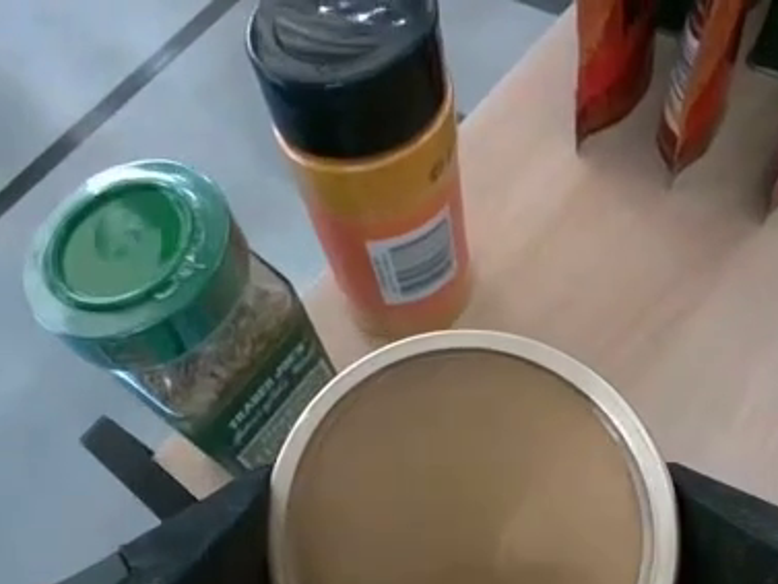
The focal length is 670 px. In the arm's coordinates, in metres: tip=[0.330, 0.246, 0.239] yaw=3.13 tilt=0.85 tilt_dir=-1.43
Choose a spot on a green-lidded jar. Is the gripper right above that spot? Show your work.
Green-lidded jar: at (155, 289)
Going straight down, the gripper lands at: (457, 492)
Error right in the picture ≈ -0.055 m
Error up in the picture ≈ 0.040 m
Picture right, in the arm's axes = (cos(yaw), sin(yaw)) = (cos(3.13), sin(3.13)) = (-1.000, 0.012)
Picture up, in the arm's axes = (-sin(yaw), cos(yaw)) = (-0.012, -1.000)
Move = error right · picture right + error up · picture up = -0.055 · (-1.000, 0.012) + 0.040 · (-0.012, -1.000) = (0.055, -0.041) m
Goal = tip + move = (0.330, 0.246) + (0.055, -0.041) = (0.385, 0.205) m
Length of the move = √(0.055² + (-0.041)²) = 0.069 m
Lined up (within 0.02 m)? 0.069 ≥ 0.02, so no
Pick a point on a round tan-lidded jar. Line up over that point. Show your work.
Round tan-lidded jar: at (459, 514)
Going straight down, the gripper lands at: (457, 492)
Error right in the picture ≈ 0.000 m
Error up in the picture ≈ -0.006 m
Picture right, in the arm's axes = (cos(yaw), sin(yaw)) = (cos(3.13), sin(3.13)) = (-1.000, 0.012)
Picture up, in the arm's axes = (-sin(yaw), cos(yaw)) = (-0.012, -1.000)
Move = error right · picture right + error up · picture up = 0.000 · (-1.000, 0.012) + (-0.006) · (-0.012, -1.000) = (0.000, 0.006) m
Goal = tip + move = (0.330, 0.246) + (0.000, 0.006) = (0.330, 0.252) m
Length of the move = √(0.000² + 0.006²) = 0.006 m
Already lined up (within 0.02 m)? 0.006 < 0.02, so yes
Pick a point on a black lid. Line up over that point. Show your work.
Black lid: at (347, 79)
Going straight down, the gripper lands at: (457, 492)
Error right in the picture ≈ -0.019 m
Error up in the picture ≈ 0.088 m
Picture right, in the arm's axes = (cos(yaw), sin(yaw)) = (cos(3.13), sin(3.13)) = (-1.000, 0.012)
Picture up, in the arm's axes = (-sin(yaw), cos(yaw)) = (-0.012, -1.000)
Move = error right · picture right + error up · picture up = -0.019 · (-1.000, 0.012) + 0.088 · (-0.012, -1.000) = (0.018, -0.088) m
Goal = tip + move = (0.330, 0.246) + (0.018, -0.088) = (0.348, 0.158) m
Length of the move = √(0.018² + (-0.088)²) = 0.090 m
Already lined up (within 0.02 m)? 0.090 ≥ 0.02, so no
